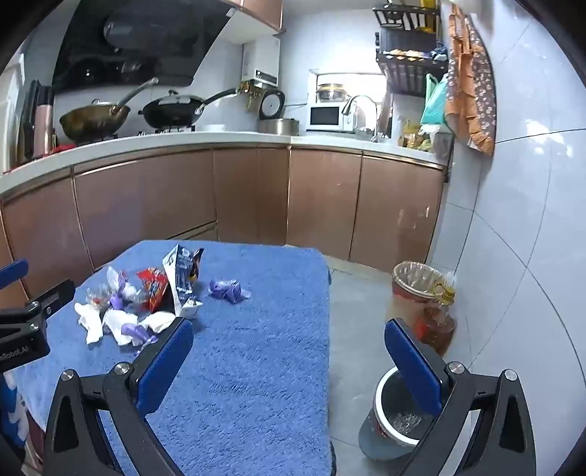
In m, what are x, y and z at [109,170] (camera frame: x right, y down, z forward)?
(-0.538, -0.213, 0.488)

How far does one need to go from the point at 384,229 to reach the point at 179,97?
4.044 ft

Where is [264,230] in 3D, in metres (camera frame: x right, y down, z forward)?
(-0.164, -0.040, 1.288)

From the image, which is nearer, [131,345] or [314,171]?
[131,345]

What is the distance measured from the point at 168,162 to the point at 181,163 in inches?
2.17

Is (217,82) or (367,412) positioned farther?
(217,82)

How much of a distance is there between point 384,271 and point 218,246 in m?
1.003

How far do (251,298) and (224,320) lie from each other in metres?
0.076

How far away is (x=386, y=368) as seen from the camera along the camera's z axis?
2.392ft

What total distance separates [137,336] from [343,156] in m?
1.201

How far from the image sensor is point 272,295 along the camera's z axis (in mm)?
419

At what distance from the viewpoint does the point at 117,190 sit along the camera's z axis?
53.3 cm

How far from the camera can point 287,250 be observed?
1.940 feet

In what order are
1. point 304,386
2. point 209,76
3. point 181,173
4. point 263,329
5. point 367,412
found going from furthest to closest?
point 209,76 > point 181,173 > point 367,412 > point 263,329 > point 304,386

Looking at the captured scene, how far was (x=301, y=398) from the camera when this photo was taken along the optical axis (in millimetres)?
222

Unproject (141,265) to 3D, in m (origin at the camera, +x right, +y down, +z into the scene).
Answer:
(-0.388, 0.064, 0.488)

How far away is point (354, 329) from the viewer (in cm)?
94.4

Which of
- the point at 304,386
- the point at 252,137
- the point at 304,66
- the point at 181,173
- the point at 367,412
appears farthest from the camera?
the point at 304,66

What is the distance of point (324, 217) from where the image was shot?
1.345 meters

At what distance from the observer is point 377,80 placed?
1.399 metres

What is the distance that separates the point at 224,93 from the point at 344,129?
102.9cm

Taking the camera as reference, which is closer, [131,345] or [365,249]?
[131,345]

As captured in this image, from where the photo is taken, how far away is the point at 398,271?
2.991 feet
